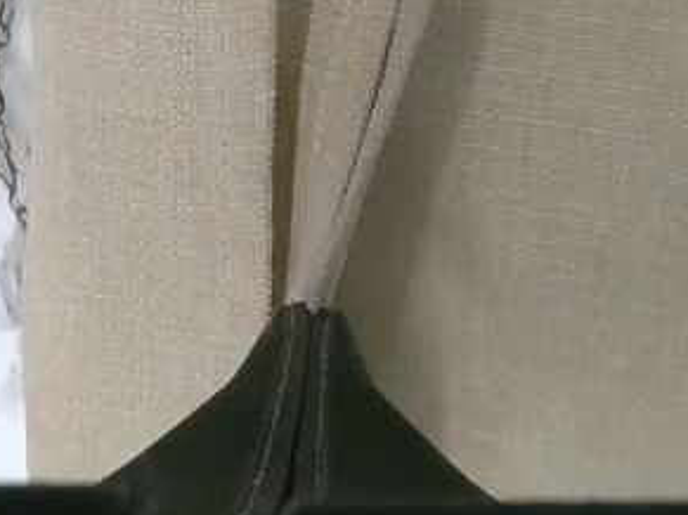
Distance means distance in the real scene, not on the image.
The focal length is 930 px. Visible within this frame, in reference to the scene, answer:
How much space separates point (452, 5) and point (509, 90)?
19 mm

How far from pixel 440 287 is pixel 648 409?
0.047 metres

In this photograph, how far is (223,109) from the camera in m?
0.172

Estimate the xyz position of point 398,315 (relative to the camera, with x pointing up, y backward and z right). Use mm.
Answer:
(-11, -186, 11)

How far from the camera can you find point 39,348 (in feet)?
0.684

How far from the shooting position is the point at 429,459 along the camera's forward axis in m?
0.087

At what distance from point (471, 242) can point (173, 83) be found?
0.064 m

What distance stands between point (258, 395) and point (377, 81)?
3.07 inches

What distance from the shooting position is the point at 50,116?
0.192 metres

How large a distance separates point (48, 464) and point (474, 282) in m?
0.107

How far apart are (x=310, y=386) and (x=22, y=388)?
0.128 meters

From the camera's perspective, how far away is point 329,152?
16.9 cm

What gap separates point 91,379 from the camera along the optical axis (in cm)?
20.2

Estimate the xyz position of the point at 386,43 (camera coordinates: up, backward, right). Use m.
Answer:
(0.038, -0.164, 0.008)

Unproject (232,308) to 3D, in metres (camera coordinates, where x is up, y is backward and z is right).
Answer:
(-0.010, -0.182, -0.022)

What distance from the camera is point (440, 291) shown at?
0.600 feet

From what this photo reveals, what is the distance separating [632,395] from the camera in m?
0.180

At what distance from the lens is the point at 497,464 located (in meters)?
0.190
